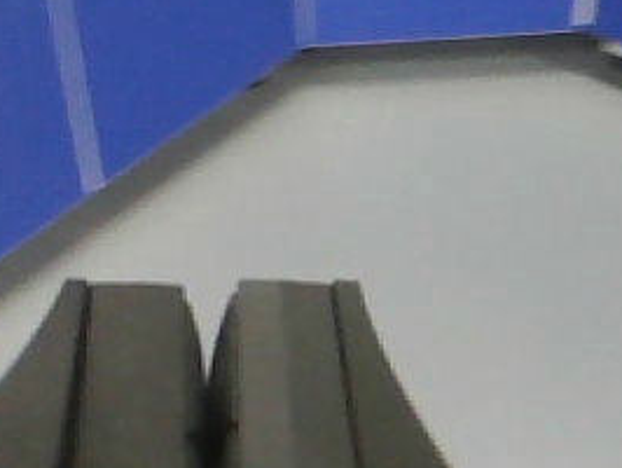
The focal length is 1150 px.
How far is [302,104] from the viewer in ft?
5.130

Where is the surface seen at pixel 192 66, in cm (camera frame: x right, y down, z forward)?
(-14.7, -20.8, 142.7)

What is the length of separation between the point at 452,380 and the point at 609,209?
31.8 centimetres

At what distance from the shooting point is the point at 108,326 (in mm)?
112

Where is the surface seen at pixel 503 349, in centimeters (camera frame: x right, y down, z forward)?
(19.9, 11.7, 125.7)

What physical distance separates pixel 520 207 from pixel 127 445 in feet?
4.395

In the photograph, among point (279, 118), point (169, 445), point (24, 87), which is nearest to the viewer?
point (169, 445)

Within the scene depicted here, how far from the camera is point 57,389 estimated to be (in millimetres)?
102

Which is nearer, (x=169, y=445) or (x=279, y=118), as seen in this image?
(x=169, y=445)

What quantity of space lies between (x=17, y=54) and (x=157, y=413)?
3.672 ft

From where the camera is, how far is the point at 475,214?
140.3 centimetres

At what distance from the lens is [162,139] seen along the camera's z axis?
1.450 metres

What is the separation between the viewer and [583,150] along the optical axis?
148.5cm

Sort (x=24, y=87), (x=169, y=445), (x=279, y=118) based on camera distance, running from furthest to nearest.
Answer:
(x=279, y=118)
(x=24, y=87)
(x=169, y=445)

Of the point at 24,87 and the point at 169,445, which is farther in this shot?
the point at 24,87

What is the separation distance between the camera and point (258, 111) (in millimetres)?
1564

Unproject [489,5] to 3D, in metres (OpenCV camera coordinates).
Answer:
(0.243, -0.308, 1.561)

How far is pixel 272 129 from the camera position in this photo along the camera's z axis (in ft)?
4.998

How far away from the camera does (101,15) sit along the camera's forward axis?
1224 millimetres

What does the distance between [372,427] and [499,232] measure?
4.260ft

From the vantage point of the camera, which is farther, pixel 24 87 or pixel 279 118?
pixel 279 118

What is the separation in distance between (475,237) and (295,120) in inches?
12.13
